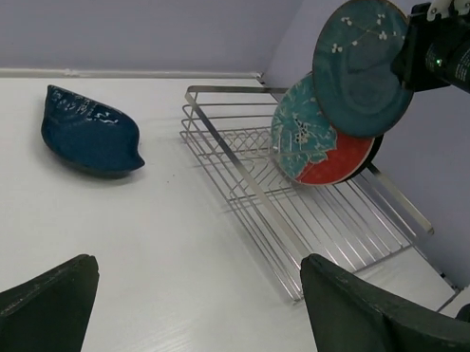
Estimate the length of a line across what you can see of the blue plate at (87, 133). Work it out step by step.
Physical size ≈ 15.4 cm
Opposite edges: (44, 118), (140, 156)
Size in pixels = √((140 − 44)² + (156 − 118)²) = 103 px
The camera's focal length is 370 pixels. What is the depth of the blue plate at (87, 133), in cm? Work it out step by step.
Distance = focal length × physical size / size in pixels = 370 × 15.4 / 103 = 55.3 cm
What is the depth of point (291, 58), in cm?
98.0
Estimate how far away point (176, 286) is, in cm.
49.6
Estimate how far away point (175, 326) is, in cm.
45.9
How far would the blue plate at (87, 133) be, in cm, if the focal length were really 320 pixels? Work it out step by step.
Distance = focal length × physical size / size in pixels = 320 × 15.4 / 103 = 47.8 cm
